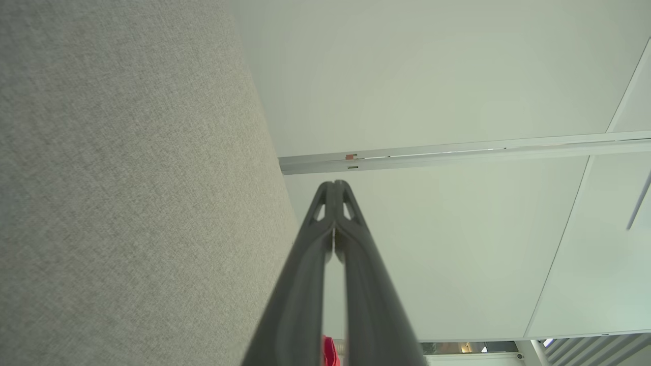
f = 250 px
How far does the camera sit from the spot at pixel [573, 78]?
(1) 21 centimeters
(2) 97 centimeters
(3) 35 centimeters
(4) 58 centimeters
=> 4
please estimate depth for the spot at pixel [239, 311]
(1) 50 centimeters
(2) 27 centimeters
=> 2
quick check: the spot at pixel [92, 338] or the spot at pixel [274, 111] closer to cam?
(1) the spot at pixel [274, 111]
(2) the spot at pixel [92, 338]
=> 2
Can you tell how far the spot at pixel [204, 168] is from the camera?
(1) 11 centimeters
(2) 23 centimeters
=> 2
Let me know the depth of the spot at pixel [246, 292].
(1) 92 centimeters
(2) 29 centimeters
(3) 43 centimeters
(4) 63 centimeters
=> 2
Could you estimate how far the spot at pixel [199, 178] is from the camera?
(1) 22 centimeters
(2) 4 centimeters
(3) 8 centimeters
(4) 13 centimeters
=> 1
